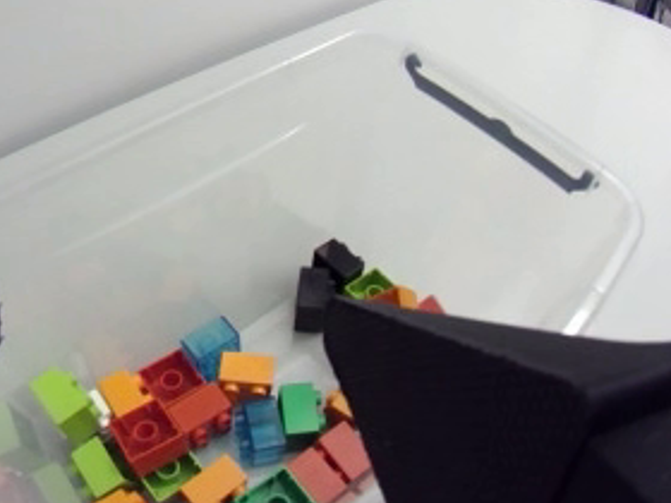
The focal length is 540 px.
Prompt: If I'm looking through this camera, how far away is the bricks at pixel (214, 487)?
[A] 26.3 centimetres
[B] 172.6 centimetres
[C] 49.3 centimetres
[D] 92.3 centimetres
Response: A

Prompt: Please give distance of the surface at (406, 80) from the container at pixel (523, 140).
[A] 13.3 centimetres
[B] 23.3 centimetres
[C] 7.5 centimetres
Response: C

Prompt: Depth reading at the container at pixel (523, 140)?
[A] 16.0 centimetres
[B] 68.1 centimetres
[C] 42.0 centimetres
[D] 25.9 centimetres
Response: D

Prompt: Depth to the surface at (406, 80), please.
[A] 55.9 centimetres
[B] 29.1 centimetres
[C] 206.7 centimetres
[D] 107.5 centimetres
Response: B

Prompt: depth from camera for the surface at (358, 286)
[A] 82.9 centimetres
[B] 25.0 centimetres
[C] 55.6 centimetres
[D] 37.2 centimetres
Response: D

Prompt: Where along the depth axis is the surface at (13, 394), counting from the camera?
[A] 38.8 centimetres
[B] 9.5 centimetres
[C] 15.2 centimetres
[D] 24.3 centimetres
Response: D

